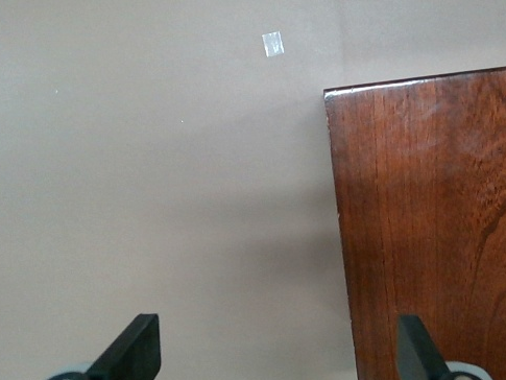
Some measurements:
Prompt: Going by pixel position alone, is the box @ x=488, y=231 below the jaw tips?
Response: no

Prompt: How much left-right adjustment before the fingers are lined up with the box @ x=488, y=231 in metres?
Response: right by 0.176

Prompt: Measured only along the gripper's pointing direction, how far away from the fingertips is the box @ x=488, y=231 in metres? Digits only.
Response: 0.200

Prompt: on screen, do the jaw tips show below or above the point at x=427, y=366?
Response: above

